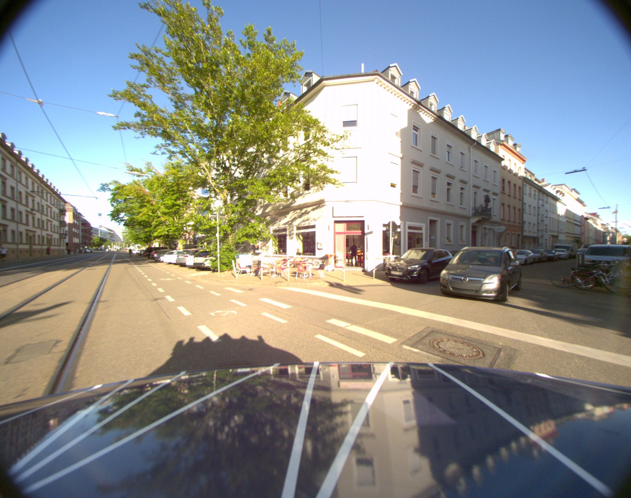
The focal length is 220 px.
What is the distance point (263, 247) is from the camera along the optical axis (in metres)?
20.2

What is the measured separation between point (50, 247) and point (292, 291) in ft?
208

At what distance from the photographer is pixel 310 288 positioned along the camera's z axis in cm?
935

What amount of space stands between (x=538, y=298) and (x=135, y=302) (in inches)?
531

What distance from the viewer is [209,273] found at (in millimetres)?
15375

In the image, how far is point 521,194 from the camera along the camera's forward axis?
3133cm

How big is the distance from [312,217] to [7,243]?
43.4m

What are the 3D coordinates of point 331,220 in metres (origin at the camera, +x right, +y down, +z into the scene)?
(0.96, -1.95, 14.10)

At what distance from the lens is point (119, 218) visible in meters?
33.7

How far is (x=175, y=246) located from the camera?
52906 mm

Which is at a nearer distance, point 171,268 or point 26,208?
point 171,268

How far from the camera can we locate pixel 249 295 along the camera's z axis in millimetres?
8301

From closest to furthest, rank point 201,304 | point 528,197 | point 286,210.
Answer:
point 201,304 → point 286,210 → point 528,197

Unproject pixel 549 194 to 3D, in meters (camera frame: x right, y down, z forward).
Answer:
(41.65, -10.17, 39.62)

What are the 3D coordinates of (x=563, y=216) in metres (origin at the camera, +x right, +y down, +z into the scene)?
(53.87, -7.69, 48.45)

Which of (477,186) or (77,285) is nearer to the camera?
(77,285)

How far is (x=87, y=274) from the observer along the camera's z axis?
1427 cm

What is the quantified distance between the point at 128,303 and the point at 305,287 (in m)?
6.00

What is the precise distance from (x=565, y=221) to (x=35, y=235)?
4239 inches

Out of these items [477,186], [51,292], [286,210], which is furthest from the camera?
[477,186]

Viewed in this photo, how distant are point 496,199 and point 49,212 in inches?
3249

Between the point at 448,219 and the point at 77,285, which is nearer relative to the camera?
the point at 77,285

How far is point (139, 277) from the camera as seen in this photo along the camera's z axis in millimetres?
13282
